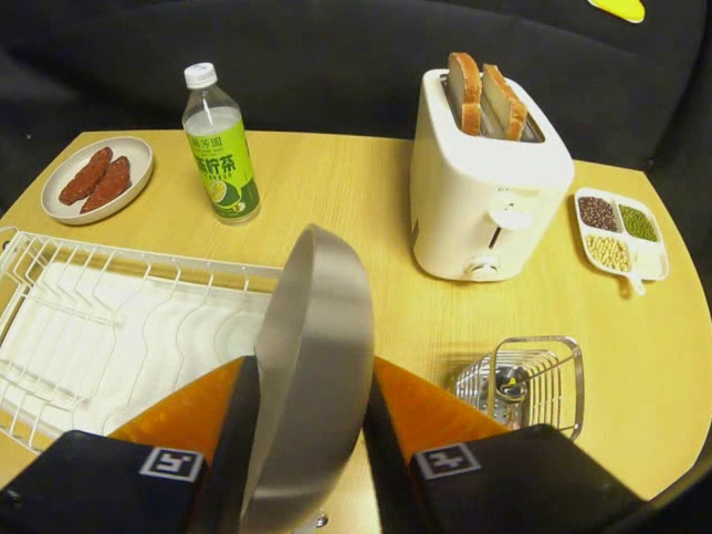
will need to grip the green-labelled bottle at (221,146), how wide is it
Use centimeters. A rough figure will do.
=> 6 cm
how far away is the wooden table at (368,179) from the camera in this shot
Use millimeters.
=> 479 mm
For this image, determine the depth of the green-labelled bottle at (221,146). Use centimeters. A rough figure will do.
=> 34 cm
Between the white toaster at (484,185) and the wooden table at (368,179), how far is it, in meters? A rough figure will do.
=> 0.24 m
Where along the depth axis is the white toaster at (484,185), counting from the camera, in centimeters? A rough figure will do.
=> 25 cm
